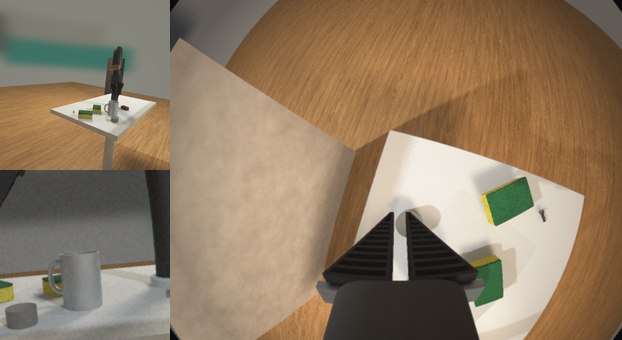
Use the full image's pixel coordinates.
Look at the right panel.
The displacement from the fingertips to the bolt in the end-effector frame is 30 centimeters right, 8 centimeters down and 8 centimeters forward.
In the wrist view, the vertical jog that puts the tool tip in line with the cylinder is 8 centimeters down.
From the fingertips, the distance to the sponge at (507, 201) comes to 21 centimeters.
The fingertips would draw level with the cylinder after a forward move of 11 centimeters.
